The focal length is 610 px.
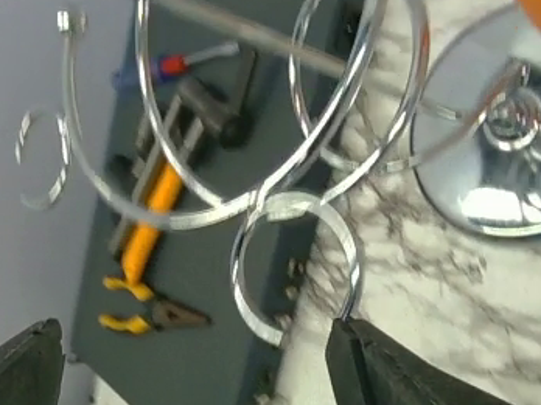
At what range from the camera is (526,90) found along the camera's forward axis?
0.361 m

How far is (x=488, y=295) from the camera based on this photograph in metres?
0.383

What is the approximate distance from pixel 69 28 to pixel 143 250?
325 millimetres

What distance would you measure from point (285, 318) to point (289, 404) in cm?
7.5

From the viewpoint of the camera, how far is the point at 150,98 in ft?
0.946

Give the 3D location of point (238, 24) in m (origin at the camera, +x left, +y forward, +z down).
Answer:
(0.013, 0.236, -0.067)

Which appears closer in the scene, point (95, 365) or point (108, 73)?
point (95, 365)

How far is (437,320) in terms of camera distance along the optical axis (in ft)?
1.329

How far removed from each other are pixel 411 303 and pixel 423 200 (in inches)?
2.77

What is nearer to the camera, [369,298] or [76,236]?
[369,298]

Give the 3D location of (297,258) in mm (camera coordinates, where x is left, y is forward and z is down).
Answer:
(-20, 478, 44)

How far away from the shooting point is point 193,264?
52.6 cm

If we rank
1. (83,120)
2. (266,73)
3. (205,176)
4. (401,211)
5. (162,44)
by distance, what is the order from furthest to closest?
(83,120) > (162,44) > (205,176) > (266,73) > (401,211)

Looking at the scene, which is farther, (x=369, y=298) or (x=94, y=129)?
(x=94, y=129)

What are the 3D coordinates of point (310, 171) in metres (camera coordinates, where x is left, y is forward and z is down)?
(-0.029, 0.465, -0.023)

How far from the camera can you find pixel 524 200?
0.355 meters

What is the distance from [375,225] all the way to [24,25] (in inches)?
17.10

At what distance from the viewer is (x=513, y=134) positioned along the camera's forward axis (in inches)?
14.16

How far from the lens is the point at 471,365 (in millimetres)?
384

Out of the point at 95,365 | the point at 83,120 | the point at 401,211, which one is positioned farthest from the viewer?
the point at 83,120

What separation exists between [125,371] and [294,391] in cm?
19.5

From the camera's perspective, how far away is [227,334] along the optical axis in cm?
48.4

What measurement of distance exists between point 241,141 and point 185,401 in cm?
22.8
